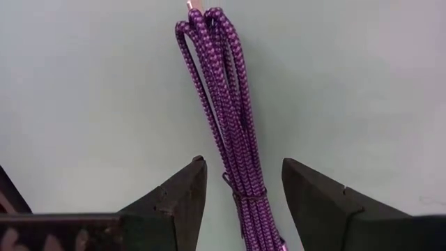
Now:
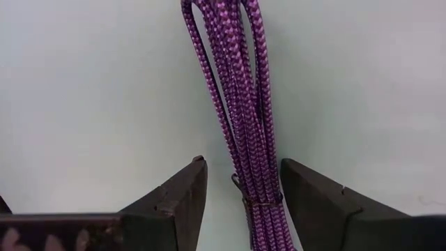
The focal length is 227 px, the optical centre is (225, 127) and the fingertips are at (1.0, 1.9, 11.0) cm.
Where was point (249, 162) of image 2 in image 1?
[236, 163]
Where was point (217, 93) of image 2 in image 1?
[208, 104]
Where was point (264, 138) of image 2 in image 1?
[248, 142]
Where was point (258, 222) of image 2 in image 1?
[247, 214]
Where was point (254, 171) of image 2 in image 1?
[241, 170]
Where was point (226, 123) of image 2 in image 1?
[216, 129]
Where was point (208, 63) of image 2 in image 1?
[199, 80]
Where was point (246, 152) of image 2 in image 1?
[233, 154]
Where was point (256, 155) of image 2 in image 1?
[242, 156]
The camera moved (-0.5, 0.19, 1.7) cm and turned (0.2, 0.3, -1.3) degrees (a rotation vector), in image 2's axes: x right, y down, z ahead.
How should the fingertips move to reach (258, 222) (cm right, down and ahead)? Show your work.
Same point in image 1: (247, 214)
Lens distortion: small
Without the rotation = (247, 214) rotated by (-0.2, -0.3, 1.3) degrees = (244, 215)
Parallax in x = 244 − 258 = -14 px
Pixels from centre = 244 − 225 = 19 px
Depth = (focal length × move right − pixels from centre × move ahead) / parallax = (227 × (-0.5) − 19 × 1.7) / (-14) = (-113.5 − 32.3) / (-14) = -145.8 / (-14) = 10.4 cm
Right of the camera = (x − centre x) × depth / focal length = (258 − 225) × 10.4 / 227 = 1.5 cm
Down from the camera = (y − centre y) × depth / focal length = (222 − 127) × 10.4 / 227 = 4.4 cm
Offset = (right, down, depth) − fingertips = (1.5, 4.4, 10.4) − (1.0, 1.9, 11.0) = (0.5, 2.5, -0.6) cm
Between the fingers? no
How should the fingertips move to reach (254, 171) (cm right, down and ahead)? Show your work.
Same point in image 1: (241, 170)
Lens distortion: small
Without the rotation = (241, 170) rotated by (-0.2, -0.3, 1.3) degrees = (239, 171)
Parallax in x = 239 − 254 = -15 px
Pixels from centre = 239 − 225 = 14 px
Depth = (focal length × move right − pixels from centre × move ahead) / parallax = (227 × (-0.5) − 14 × 1.7) / (-15) = (-113.5 − 23.8) / (-15) = -137.3 / (-15) = 9.2 cm
Right of the camera = (x − centre x) × depth / focal length = (254 − 225) × 9.2 / 227 = 1.2 cm
Down from the camera = (y − centre y) × depth / focal length = (171 − 127) × 9.2 / 227 = 1.8 cm
Offset = (right, down, depth) − fingertips = (1.2, 1.8, 9.2) − (1.0, 1.9, 11.0) = (0.2, -0.1, -1.8) cm
Between the fingers? yes
